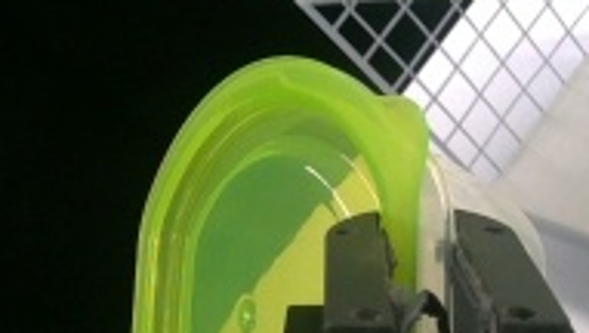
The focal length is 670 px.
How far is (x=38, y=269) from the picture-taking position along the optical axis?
119.3 cm

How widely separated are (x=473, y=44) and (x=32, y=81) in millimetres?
802

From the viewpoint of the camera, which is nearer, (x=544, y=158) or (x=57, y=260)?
(x=544, y=158)

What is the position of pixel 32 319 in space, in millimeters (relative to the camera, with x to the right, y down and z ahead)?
(-458, 271, 1204)

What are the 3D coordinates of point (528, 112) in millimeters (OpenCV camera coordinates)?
(168, -38, 471)

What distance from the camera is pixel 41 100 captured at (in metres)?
1.138

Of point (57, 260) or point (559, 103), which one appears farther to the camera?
point (57, 260)

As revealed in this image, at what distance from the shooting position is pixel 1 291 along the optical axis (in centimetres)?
118.0

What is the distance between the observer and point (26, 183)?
45.55 inches

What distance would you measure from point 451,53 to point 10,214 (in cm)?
84.8

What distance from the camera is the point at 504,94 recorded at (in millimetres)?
508

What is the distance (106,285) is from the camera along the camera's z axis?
4.056ft

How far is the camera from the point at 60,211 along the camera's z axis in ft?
3.893

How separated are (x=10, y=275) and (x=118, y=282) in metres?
0.177

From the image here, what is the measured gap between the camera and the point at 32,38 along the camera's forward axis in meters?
1.109

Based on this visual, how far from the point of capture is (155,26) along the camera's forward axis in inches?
46.19

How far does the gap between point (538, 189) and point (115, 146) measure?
3.024ft

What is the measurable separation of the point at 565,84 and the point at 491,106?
6.5 centimetres

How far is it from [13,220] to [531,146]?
96.9 cm

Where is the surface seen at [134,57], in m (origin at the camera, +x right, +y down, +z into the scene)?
(-0.264, -0.180, 1.174)
